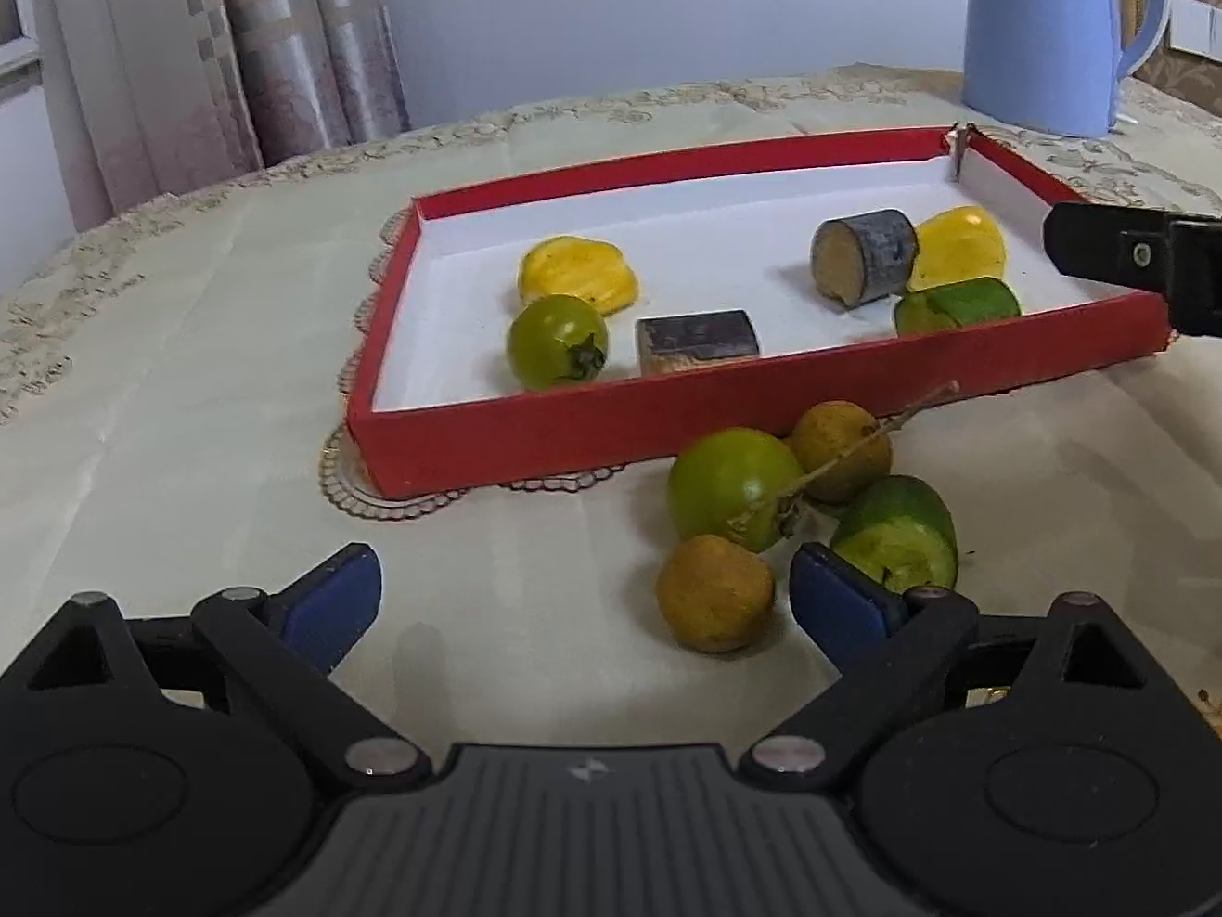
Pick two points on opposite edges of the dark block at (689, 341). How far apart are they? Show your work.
Real size: about 3.6 cm
Edges: (636, 348), (755, 333)
Size in pixels = sqrt((755 - 636)^2 + (348 - 333)^2) = 120 px
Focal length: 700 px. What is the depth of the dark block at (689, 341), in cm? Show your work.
Distance from the camera = focal length * real size / size in pixels = 700 * 3.6 / 120 = 21.0 cm
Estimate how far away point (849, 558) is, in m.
0.148
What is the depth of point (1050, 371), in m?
0.209
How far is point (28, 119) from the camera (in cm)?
65.5
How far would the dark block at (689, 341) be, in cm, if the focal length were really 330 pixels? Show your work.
Distance from the camera = focal length * real size / size in pixels = 330 * 3.6 / 120 = 9.9 cm
